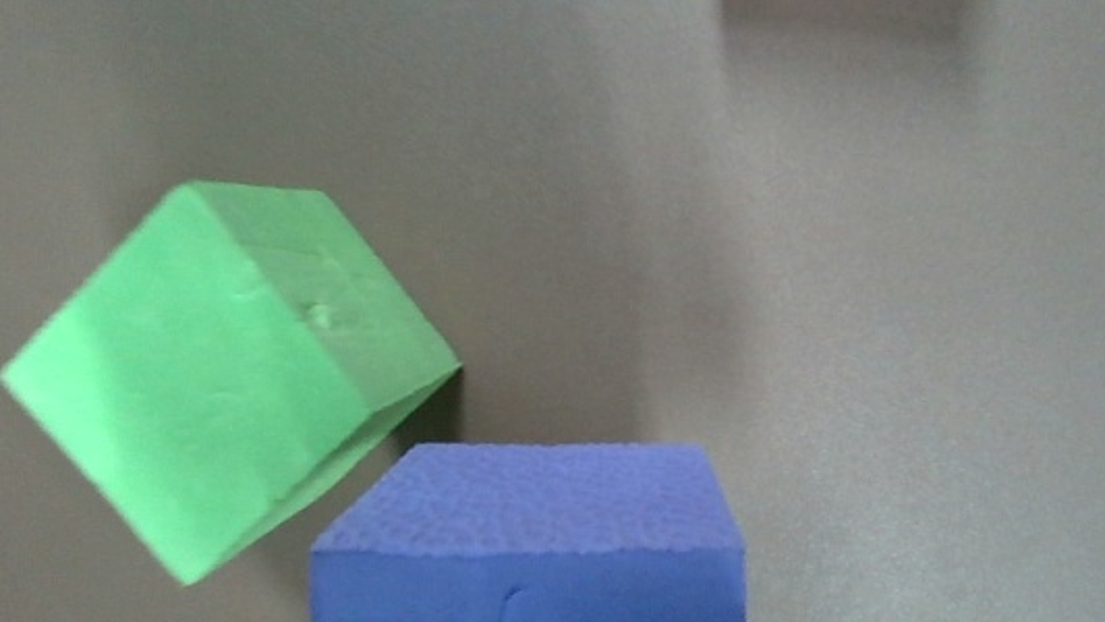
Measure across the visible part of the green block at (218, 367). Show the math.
Actual size ≈ 8.1 cm
Edge pixels: (91, 480), (361, 241)
Size in the image = √((361 − 91)² + (480 − 241)²) = 361 px
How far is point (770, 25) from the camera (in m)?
0.196
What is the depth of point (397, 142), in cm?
20.9
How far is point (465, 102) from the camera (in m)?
0.206
